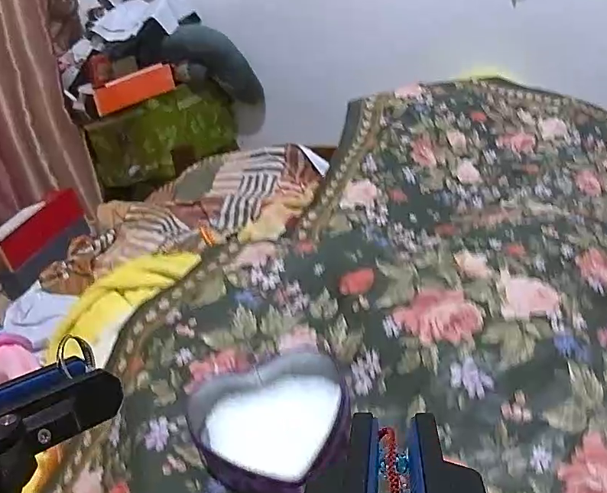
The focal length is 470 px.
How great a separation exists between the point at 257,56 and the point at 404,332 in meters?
1.66

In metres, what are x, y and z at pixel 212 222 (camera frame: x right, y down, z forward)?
(-0.207, -0.058, 1.067)

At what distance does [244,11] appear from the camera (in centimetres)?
167.0

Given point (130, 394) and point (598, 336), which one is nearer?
point (598, 336)

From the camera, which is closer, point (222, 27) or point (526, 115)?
point (526, 115)

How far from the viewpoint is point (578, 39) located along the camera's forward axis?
1.19m

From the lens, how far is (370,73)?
158.9cm

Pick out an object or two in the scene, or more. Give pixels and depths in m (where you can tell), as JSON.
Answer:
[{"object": "heart-shaped tin", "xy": [271, 431], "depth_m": 0.261}, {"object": "red beaded cord", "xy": [391, 481]}]

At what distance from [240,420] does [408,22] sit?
1488mm

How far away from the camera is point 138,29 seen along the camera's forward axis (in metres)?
1.48

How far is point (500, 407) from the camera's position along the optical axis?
0.848ft

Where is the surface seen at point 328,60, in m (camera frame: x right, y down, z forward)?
(0.070, -0.679, 1.636)

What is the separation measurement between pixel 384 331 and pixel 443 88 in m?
0.61

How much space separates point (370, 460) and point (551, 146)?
74.7cm

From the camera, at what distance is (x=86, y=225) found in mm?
1225

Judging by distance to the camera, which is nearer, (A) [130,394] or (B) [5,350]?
(A) [130,394]

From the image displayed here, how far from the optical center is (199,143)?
1743 millimetres

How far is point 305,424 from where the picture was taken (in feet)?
0.85
